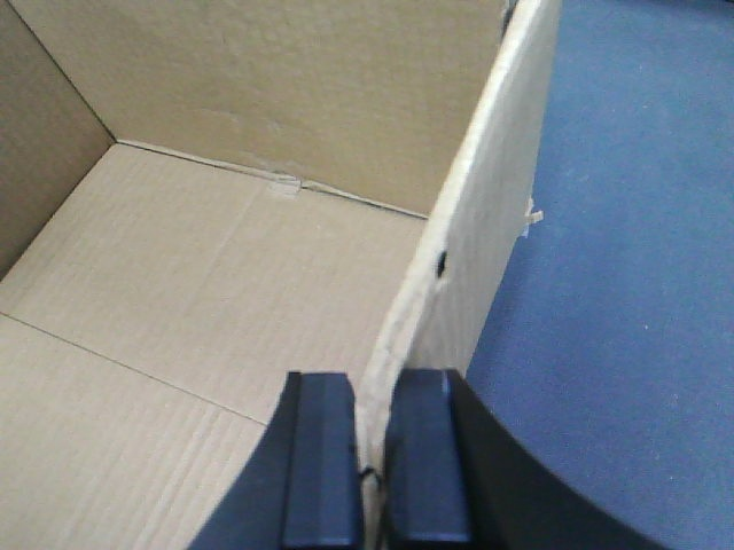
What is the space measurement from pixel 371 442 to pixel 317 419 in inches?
0.48

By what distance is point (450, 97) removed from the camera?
261mm

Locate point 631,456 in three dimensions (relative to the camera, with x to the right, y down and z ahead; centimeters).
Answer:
(18.8, 14.4, 40.5)

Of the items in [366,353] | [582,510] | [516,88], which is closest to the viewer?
[582,510]

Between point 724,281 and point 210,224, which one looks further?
point 724,281

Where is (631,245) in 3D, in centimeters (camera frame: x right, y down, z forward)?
(23.6, -0.8, 50.8)

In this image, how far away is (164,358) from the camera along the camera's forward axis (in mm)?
322

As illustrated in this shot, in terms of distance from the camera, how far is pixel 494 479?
0.079 meters

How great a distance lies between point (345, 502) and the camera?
0.248ft

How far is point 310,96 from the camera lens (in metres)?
0.303

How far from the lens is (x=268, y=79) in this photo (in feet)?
1.000

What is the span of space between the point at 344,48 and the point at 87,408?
236mm

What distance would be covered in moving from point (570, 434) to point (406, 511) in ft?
1.327

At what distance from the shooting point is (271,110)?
323 millimetres

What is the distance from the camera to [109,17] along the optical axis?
312 mm

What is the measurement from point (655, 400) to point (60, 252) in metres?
0.431

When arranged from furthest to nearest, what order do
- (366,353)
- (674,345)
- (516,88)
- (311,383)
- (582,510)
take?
1. (674,345)
2. (366,353)
3. (516,88)
4. (311,383)
5. (582,510)

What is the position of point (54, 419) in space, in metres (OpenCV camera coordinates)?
(-0.171, 0.091, 0.312)

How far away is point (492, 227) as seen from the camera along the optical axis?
17.8cm

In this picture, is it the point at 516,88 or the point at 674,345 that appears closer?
the point at 516,88

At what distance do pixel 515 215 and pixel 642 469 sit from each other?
25.2 cm

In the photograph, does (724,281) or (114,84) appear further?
(724,281)

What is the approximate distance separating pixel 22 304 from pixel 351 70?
0.256 meters
